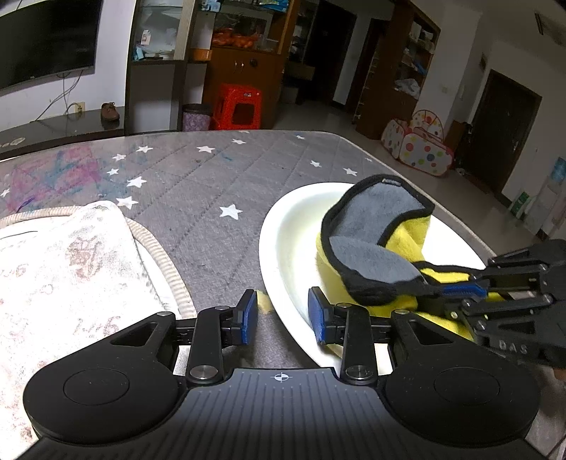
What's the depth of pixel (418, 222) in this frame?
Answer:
Around 0.24m.
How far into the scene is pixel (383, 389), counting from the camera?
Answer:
0.05m.
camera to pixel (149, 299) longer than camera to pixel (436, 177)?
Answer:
No
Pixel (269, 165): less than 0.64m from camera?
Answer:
Yes
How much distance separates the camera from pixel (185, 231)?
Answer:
I'd say 0.23m.
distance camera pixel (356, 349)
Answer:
Around 0.07m.
